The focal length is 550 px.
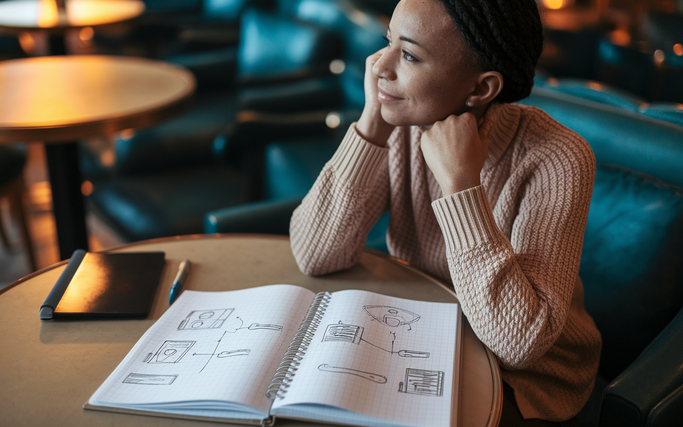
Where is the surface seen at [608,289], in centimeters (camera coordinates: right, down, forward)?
(53, 15, 111)

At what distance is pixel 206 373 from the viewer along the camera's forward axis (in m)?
0.67

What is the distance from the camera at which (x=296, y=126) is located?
2189mm

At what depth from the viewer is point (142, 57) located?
4375mm

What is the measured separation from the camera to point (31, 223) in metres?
2.58

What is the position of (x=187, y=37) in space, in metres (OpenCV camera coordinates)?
(-0.92, -1.05, 3.30)

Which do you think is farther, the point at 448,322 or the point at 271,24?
the point at 271,24

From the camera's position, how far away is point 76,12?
2.84 m

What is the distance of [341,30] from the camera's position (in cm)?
254

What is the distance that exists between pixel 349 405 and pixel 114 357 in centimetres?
34

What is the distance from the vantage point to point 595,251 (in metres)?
1.13

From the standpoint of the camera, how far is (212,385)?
0.64 meters

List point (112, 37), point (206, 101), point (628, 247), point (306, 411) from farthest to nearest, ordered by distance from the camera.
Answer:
1. point (112, 37)
2. point (206, 101)
3. point (628, 247)
4. point (306, 411)

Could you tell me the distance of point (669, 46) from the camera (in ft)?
8.57

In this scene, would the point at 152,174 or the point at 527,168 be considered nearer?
the point at 527,168

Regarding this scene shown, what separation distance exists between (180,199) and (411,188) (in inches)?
50.0

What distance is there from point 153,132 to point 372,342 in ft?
6.52

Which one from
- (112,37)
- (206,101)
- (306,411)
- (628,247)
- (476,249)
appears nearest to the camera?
(306,411)

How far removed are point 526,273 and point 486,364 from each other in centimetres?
15

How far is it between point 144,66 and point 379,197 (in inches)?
54.7

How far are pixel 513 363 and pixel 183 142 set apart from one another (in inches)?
79.6

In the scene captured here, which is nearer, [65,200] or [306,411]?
[306,411]

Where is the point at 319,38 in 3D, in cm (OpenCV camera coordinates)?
(-10, -78, 247)
